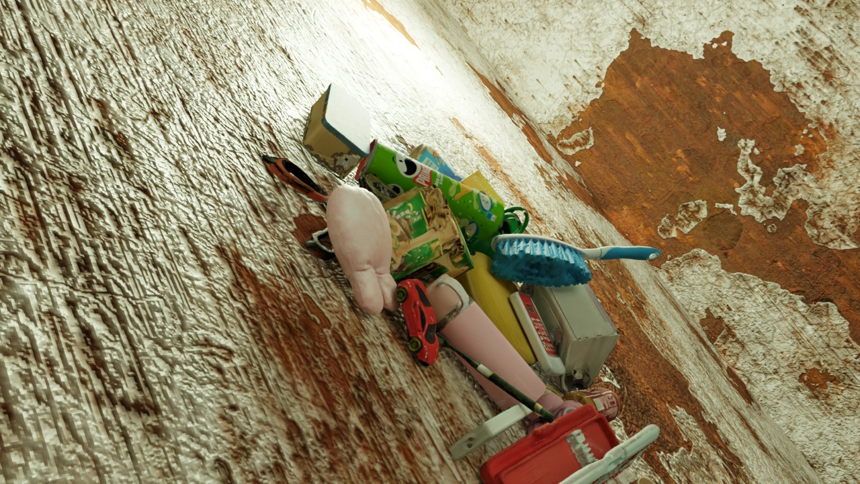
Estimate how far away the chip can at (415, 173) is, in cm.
96.2
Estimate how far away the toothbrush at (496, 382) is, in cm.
74.5
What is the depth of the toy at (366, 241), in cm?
73.7
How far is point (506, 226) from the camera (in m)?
1.049
